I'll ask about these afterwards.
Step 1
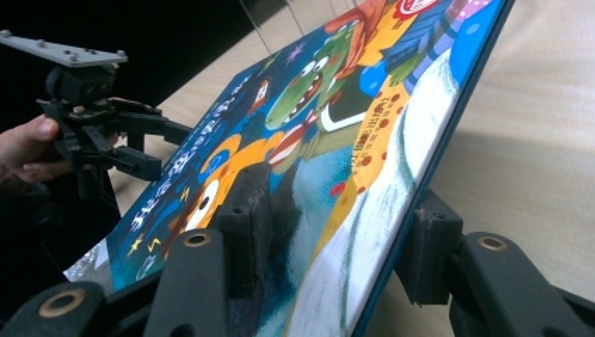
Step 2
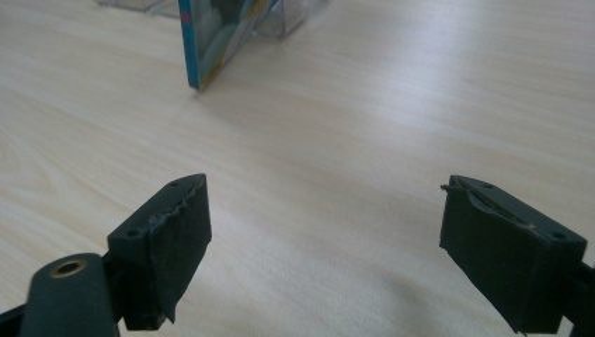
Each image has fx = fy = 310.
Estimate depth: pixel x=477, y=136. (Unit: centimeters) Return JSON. {"result_cm": 17.4}
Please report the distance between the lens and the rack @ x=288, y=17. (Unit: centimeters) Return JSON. {"result_cm": 26.1}
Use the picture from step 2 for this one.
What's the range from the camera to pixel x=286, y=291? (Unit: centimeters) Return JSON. {"result_cm": 12.1}
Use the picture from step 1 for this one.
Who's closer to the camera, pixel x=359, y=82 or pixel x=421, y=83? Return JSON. {"result": "pixel x=421, y=83"}
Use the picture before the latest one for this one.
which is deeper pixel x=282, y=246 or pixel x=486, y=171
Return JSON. {"result": "pixel x=486, y=171"}
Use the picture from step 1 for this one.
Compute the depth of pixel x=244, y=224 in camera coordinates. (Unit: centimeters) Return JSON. {"result_cm": 7.5}
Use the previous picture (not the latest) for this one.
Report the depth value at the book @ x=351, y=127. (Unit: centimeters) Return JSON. {"result_cm": 11.1}
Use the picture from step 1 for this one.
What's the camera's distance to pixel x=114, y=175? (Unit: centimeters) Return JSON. {"result_cm": 42.3}
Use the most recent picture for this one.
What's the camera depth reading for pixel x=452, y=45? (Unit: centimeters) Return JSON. {"result_cm": 24.3}
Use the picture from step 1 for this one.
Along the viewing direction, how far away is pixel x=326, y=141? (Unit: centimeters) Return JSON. {"result_cm": 12.1}
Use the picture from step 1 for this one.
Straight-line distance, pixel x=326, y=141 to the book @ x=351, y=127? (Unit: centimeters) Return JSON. {"result_cm": 1.3}
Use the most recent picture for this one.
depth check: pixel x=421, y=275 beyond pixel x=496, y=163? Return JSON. {"result": false}
